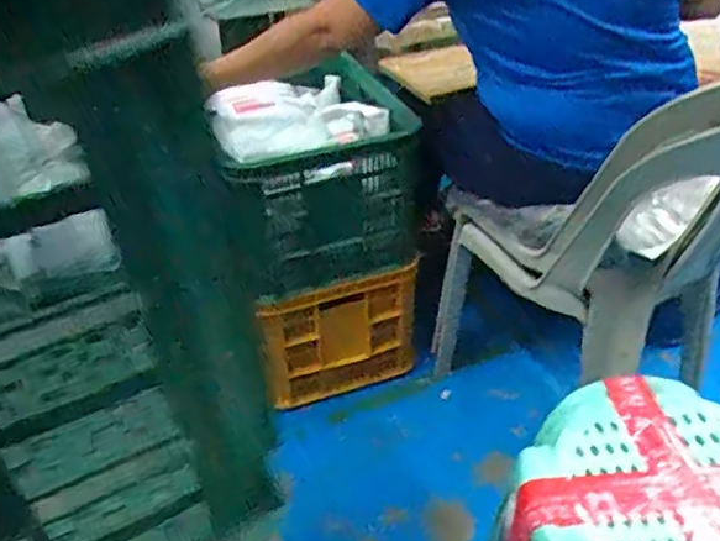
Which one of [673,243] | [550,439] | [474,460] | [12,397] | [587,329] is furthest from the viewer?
[474,460]

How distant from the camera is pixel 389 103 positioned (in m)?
1.312

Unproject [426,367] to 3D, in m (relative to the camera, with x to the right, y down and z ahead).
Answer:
(0.147, 0.214, 1.544)

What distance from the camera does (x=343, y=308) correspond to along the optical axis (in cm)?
135.0

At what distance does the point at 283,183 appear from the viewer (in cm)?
115.5

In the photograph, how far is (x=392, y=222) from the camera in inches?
51.56

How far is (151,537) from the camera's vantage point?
33.6cm

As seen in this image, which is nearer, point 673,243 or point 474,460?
point 673,243

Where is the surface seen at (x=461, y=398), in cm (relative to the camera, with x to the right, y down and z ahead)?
(21.4, 27.1, 148.3)

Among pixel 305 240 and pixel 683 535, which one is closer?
pixel 683 535

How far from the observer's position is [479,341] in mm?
1498

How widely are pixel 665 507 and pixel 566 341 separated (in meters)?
0.653

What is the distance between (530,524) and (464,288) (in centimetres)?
75.2

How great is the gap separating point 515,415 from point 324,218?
0.549m

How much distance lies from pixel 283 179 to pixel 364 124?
0.255 m

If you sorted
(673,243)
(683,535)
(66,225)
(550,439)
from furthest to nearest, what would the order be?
(673,243), (550,439), (683,535), (66,225)

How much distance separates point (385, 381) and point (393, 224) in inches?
15.68

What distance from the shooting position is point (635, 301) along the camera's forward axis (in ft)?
3.508

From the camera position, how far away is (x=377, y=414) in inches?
59.63

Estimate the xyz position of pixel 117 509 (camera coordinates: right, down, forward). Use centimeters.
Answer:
(-11.0, 10.8, 31.5)

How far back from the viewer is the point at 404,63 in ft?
4.260

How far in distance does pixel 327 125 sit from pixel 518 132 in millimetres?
351

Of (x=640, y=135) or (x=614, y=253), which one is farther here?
(x=614, y=253)
